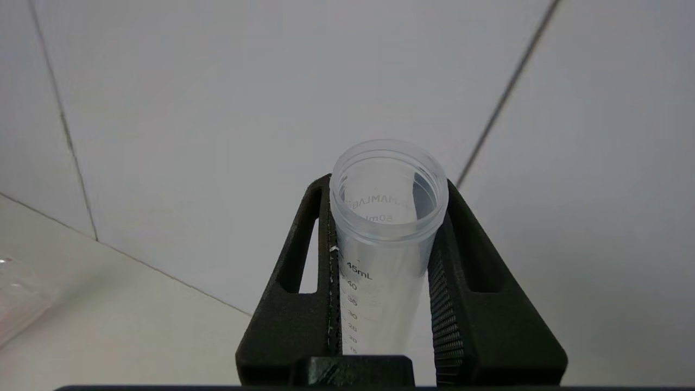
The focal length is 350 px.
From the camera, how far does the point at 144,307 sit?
1.440 ft

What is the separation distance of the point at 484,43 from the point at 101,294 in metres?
0.503

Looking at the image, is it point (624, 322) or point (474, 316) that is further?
point (624, 322)

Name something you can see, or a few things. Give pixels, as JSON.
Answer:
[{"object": "empty clear test tube", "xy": [387, 255]}]

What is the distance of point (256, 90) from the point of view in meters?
0.286

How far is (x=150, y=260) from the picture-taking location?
0.472 metres

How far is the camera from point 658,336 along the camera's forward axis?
0.282 m

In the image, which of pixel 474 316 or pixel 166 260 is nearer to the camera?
pixel 474 316

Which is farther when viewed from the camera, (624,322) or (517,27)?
(624,322)

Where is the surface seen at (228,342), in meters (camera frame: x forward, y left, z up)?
(0.430, 0.148, -0.174)

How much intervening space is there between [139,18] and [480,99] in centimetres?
27.8

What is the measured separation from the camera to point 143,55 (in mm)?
306

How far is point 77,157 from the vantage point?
1.341ft

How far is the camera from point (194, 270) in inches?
17.66

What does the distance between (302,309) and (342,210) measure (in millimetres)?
42

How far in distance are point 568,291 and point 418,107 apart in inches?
7.68

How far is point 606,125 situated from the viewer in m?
0.217

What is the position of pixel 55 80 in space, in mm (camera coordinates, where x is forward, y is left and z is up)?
(357, 300, 122)
